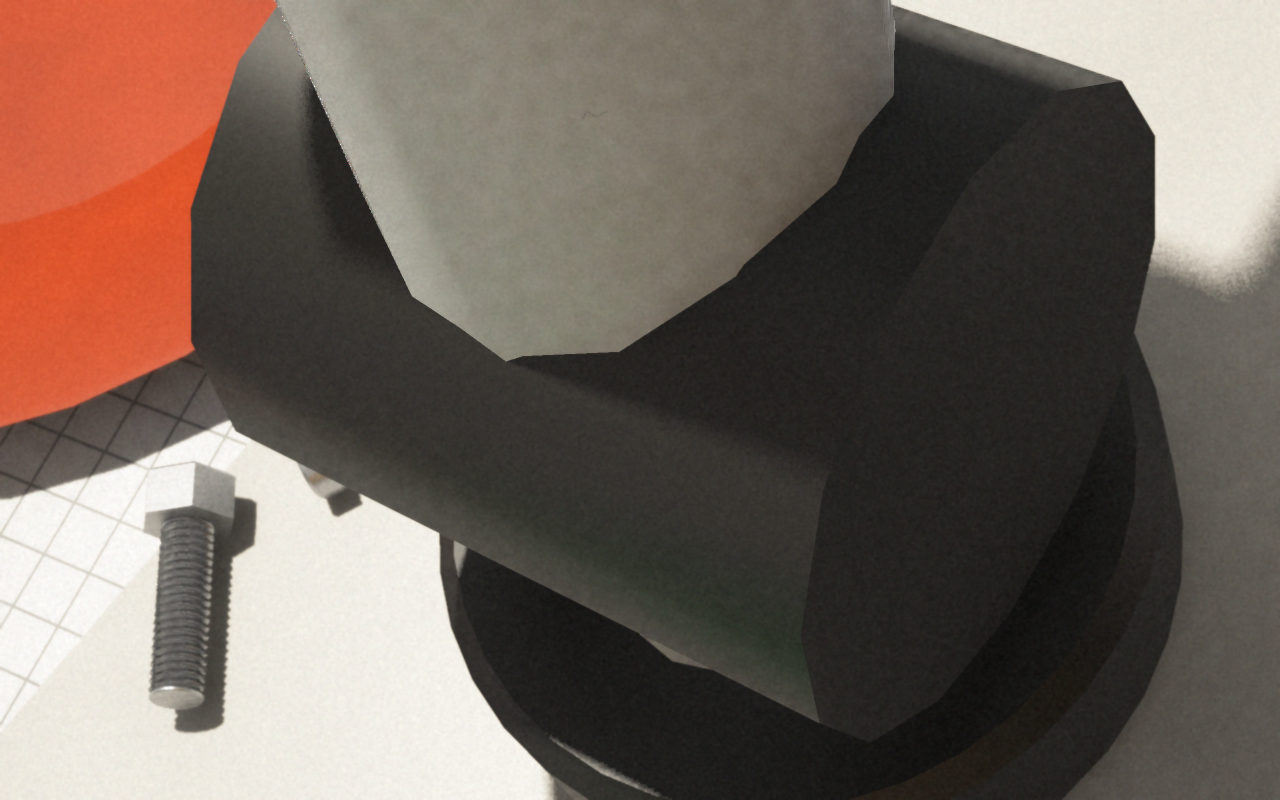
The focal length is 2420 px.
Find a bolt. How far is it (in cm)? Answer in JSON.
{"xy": [184, 571], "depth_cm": 43.1}
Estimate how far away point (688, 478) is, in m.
0.281
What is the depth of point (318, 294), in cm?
30.6
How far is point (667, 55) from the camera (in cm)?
24.6
